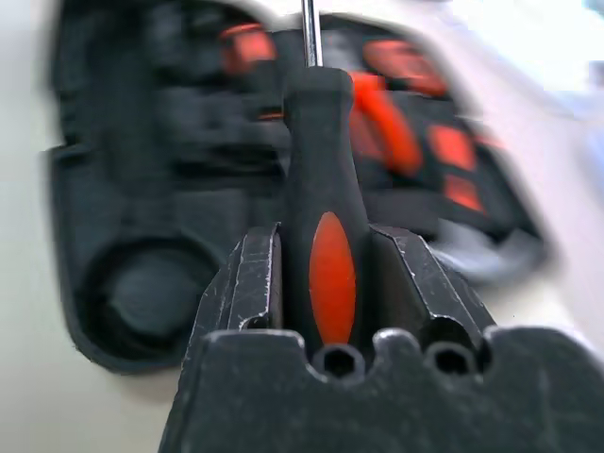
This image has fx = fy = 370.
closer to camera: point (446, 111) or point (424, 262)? point (424, 262)
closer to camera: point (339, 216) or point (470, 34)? point (339, 216)
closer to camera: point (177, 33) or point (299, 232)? point (299, 232)
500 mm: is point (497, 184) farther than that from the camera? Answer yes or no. No.
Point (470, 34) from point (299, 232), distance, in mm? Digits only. 491
